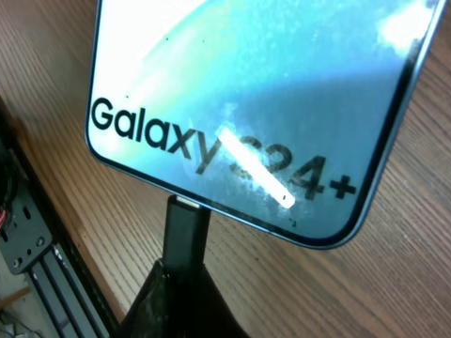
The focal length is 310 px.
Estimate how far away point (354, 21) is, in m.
0.057
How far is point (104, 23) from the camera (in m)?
0.080
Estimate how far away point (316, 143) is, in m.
0.062
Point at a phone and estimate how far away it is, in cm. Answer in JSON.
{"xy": [250, 90], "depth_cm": 6.6}
